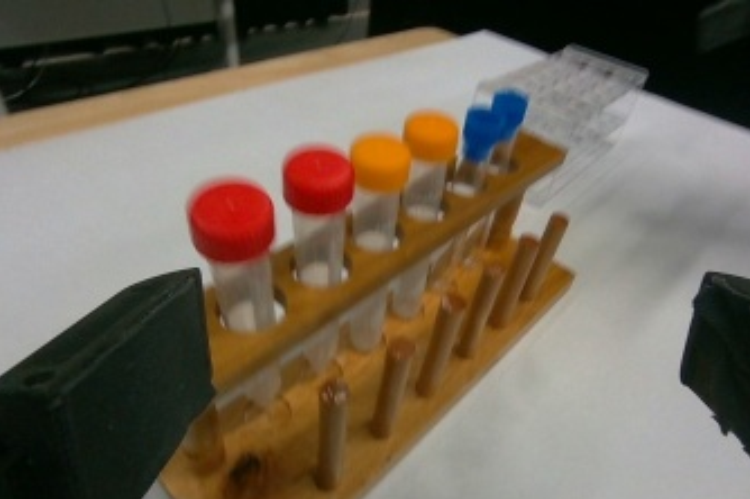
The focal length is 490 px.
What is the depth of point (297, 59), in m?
0.60
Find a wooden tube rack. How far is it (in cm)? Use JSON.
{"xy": [245, 491], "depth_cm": 18.2}
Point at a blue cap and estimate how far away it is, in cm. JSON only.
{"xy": [483, 124], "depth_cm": 20.0}
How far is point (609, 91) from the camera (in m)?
0.39
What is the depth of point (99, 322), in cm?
6.7
